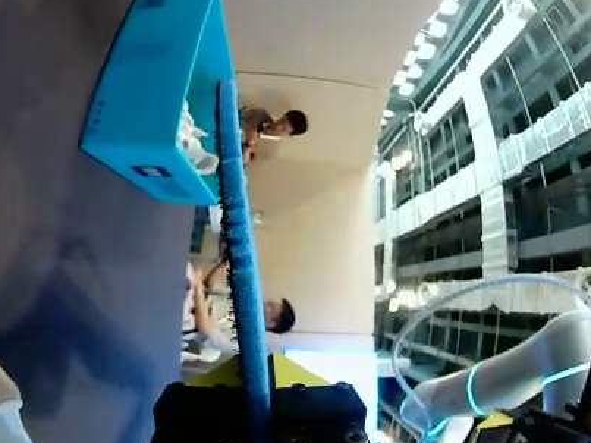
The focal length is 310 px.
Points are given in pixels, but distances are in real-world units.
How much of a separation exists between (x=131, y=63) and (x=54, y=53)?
124 mm

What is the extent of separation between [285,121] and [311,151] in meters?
0.527

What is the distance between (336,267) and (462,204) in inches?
147.20

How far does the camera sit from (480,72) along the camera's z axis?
169.46 inches

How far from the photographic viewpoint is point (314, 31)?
1807 millimetres

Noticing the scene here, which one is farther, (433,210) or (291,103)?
(433,210)

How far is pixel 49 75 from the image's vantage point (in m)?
0.232

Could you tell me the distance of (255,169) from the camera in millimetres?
2684

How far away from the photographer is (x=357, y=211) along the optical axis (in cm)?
269.7

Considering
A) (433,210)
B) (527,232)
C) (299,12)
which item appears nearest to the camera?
(299,12)

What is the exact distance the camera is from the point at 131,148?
333 millimetres

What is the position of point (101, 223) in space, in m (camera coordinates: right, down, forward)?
(-0.292, 0.001, 0.406)

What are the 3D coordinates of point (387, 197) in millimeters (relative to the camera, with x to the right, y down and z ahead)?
(2214, -584, 7191)

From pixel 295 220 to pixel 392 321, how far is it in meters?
5.185

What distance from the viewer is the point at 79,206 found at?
34.1cm

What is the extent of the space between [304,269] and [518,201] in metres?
4.043

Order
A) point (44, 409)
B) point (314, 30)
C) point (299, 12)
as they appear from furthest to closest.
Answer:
point (314, 30)
point (299, 12)
point (44, 409)

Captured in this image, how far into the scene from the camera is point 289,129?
2348 millimetres

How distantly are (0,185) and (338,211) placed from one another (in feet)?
8.396

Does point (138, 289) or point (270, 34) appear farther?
point (270, 34)

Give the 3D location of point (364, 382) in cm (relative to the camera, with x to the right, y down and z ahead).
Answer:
(47.7, 104.5, 181.8)

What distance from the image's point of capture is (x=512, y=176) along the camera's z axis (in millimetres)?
3798

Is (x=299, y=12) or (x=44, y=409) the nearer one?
(x=44, y=409)
